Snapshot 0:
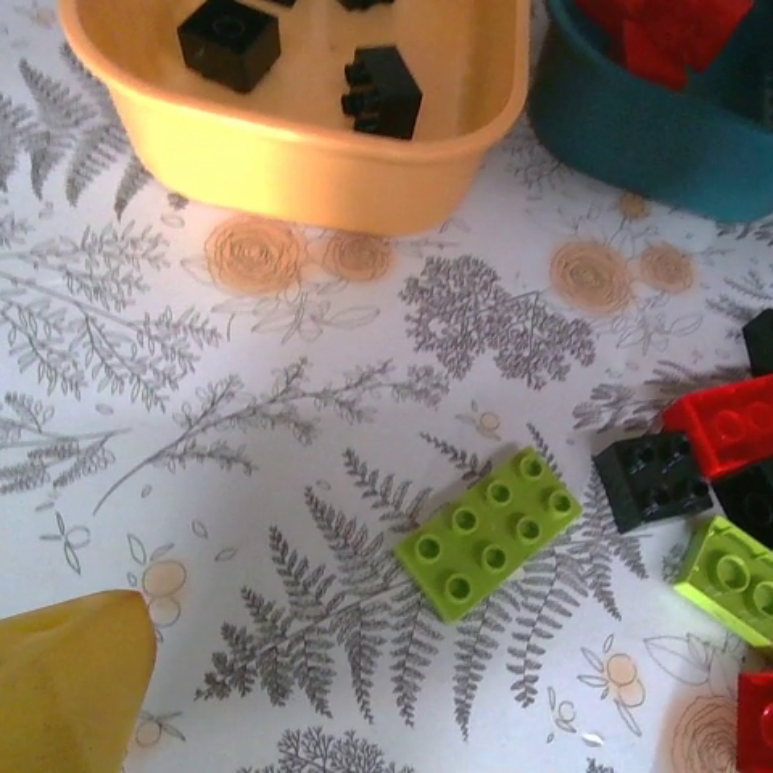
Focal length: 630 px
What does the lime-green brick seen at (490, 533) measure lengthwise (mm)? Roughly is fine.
63 millimeters
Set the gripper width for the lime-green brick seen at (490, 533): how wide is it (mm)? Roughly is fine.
31 millimeters
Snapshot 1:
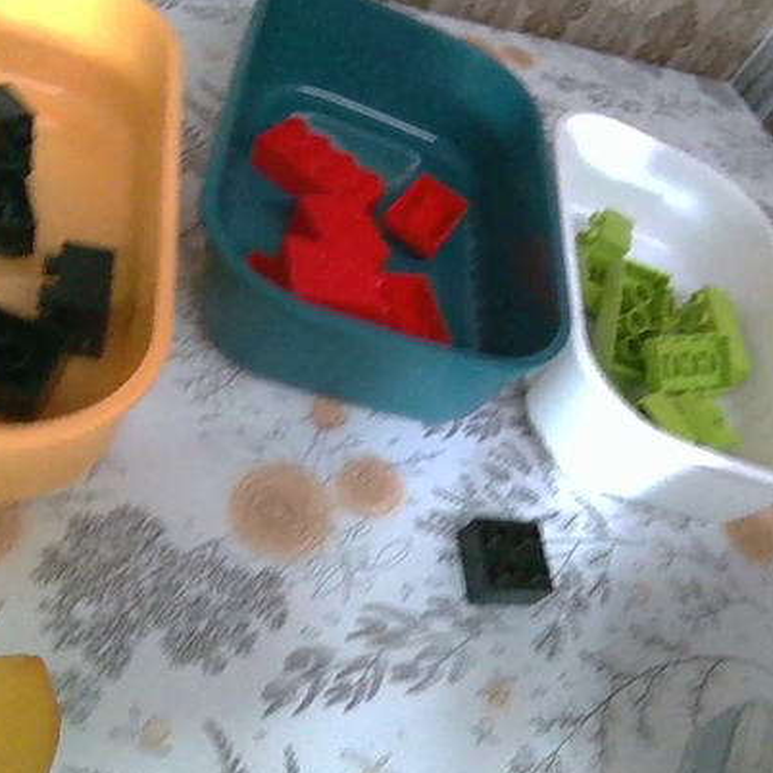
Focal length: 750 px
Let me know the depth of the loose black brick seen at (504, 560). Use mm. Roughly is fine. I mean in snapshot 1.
302 millimeters
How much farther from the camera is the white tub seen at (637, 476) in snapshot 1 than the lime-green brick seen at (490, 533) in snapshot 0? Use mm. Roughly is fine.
130 millimeters
